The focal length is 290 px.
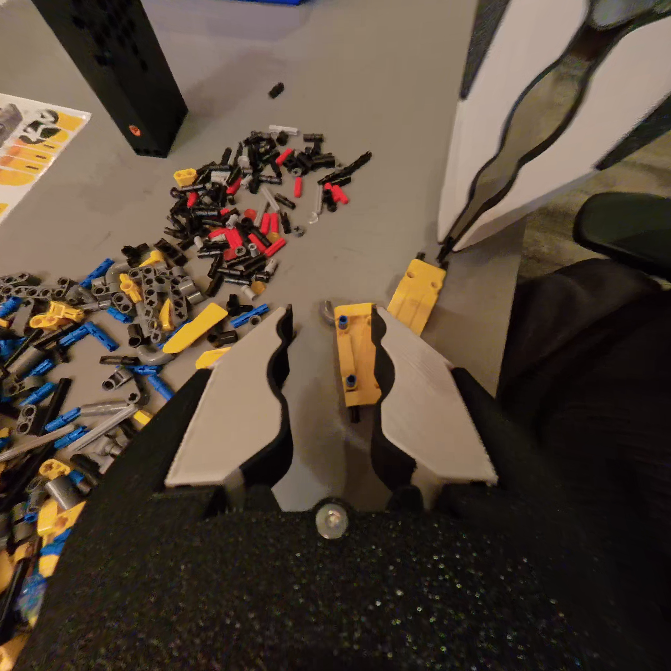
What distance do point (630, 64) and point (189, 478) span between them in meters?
0.18

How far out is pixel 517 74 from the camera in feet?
0.36

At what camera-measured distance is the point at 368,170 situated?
0.723ft

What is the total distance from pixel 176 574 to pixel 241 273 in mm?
162

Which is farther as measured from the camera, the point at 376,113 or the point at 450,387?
the point at 376,113

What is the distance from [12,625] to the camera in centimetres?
12.4

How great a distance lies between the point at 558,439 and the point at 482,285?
4.32 inches

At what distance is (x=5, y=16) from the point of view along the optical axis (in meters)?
0.29

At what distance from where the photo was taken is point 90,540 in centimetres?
5.2

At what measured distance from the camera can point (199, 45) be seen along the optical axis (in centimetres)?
27.2

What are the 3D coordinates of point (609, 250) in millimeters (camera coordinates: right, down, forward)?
(267, -83, 282)

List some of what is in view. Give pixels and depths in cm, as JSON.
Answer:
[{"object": "grey table", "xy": [362, 106], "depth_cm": 24.4}, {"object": "tall black box", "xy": [114, 69], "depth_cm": 17.1}, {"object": "black chair armrest", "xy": [630, 228], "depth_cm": 28.0}, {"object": "printed sheet", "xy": [25, 143], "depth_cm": 22.8}]

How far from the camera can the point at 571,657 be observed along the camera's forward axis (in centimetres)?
3.8

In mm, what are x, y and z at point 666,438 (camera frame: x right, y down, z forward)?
(166, 51, 144)

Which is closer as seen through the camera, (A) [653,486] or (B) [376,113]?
(A) [653,486]

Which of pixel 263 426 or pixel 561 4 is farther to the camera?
pixel 561 4

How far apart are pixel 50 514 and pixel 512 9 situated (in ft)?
0.92

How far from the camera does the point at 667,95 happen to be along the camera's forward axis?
97mm
